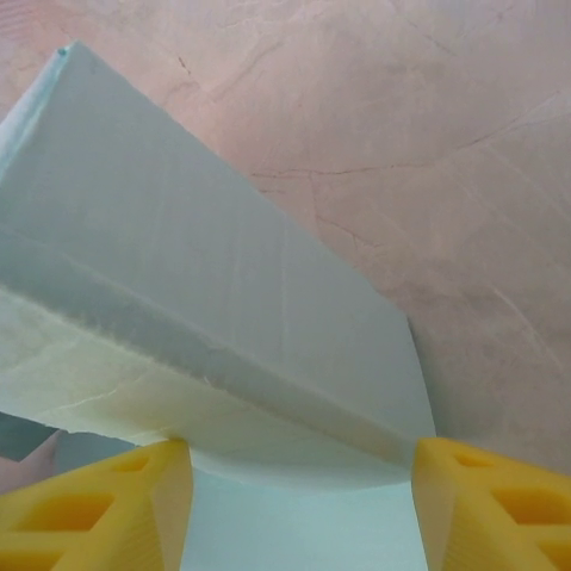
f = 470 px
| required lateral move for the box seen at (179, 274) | left |
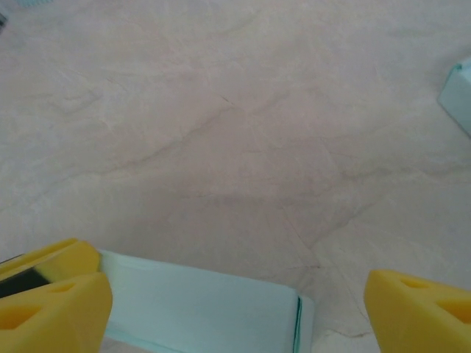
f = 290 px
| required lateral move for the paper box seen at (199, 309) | left |
